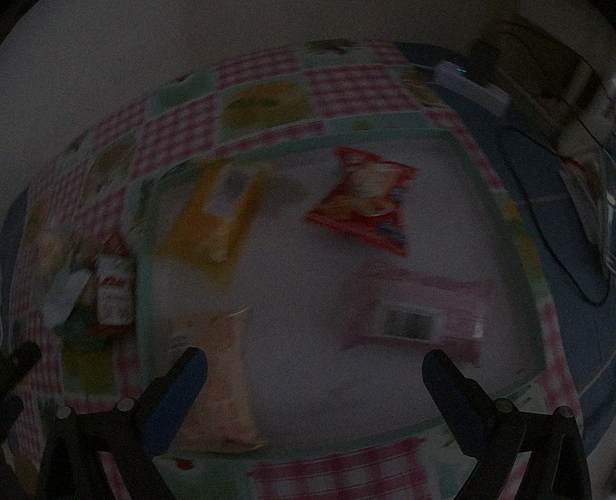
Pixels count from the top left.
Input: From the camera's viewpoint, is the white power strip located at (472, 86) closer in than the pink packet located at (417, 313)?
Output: No
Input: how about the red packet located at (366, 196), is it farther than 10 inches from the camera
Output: No
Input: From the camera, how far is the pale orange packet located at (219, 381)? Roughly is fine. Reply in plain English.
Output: It's roughly 5 inches from the lens.
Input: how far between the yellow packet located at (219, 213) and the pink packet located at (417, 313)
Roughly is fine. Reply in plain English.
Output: ~6 inches
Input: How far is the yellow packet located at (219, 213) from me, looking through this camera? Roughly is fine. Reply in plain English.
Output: 7 inches.
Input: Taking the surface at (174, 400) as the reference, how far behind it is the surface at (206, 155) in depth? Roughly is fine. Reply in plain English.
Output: Around 7 inches deeper.
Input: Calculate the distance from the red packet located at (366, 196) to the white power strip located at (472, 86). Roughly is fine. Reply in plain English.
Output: They're about 11 inches apart.
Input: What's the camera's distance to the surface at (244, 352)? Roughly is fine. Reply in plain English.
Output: 7 inches, roughly.
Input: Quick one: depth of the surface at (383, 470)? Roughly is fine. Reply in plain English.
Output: About 5 inches from the camera.
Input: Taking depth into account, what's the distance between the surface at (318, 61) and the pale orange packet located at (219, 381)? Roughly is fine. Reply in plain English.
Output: About 16 inches, straight-line.
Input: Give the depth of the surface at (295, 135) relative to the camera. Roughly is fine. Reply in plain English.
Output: The depth is 10 inches.
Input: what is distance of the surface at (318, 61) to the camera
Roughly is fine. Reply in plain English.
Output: 12 inches, roughly.
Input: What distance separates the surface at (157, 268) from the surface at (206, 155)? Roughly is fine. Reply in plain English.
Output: Best guess: 5 inches.
